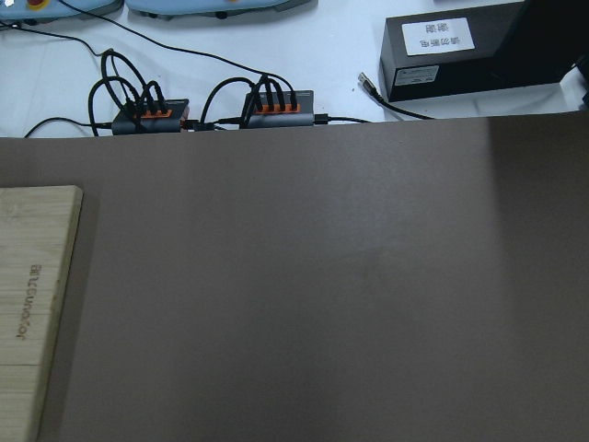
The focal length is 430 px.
closest between the point at [454, 52] and the point at [174, 250]: the point at [174, 250]
range the point at [454, 52] to the point at [381, 51]: 10.7 cm
depth of the point at [254, 333]: 38.5 cm
which farther the point at [381, 51] or the point at [51, 221]: the point at [381, 51]
camera-to-point at [434, 223] distance: 40.5 cm
point-to-point distance the point at [51, 221]–the point at [446, 192]: 39.3 cm
distance camera to the point at [446, 192]: 41.4 cm
